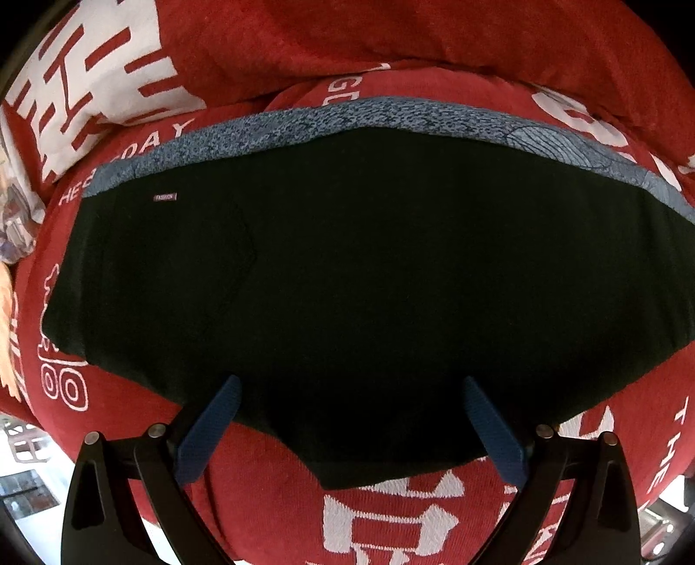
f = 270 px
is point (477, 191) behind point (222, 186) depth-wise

No

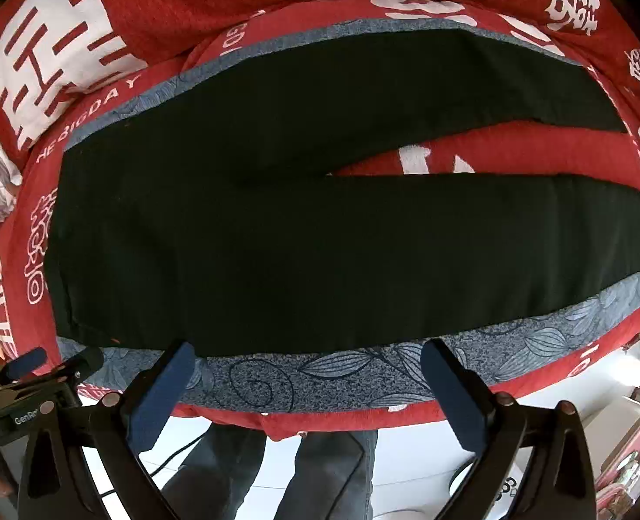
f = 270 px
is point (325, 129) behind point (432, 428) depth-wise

No

